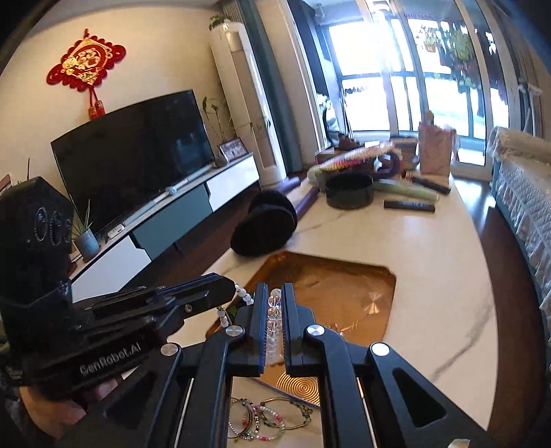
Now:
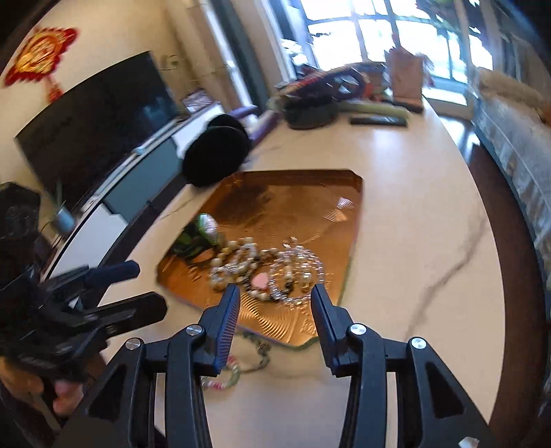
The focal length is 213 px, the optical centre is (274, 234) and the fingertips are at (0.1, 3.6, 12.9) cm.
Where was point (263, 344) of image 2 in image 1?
[307, 409]
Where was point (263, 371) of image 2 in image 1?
[305, 428]
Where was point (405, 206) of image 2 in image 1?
[427, 300]
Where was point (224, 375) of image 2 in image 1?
[271, 430]
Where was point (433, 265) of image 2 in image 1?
[442, 352]
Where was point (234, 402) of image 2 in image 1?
out of view
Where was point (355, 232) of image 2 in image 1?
[386, 326]
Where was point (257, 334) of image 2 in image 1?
[301, 400]
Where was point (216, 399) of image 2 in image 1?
out of view
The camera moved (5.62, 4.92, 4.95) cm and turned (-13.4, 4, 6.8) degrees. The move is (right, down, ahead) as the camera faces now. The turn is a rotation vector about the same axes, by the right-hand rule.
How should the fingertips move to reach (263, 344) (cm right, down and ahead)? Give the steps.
In image 1: (307, 409)
Lens distortion: too large to triangulate
Depth ≈ 18.7 cm
Right of the camera ≈ -1.0 cm
Down from the camera ≈ 10.7 cm
From the fingertips = (right, down, depth) - fingertips = (-1.0, 10.7, 18.7) - (0.1, 3.6, 12.9) = (-1.1, 7.1, 5.8) cm
Between the fingers? no
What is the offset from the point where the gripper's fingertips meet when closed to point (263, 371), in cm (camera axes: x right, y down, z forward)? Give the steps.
In image 1: (305, 428)
Lens distortion: too large to triangulate
Depth ≈ 17.0 cm
Right of the camera ≈ -1.0 cm
Down from the camera ≈ 12.9 cm
From the fingertips = (right, down, depth) - fingertips = (-1.0, 12.9, 17.0) - (0.1, 3.6, 12.9) = (-1.1, 9.3, 4.1) cm
Between the fingers? no
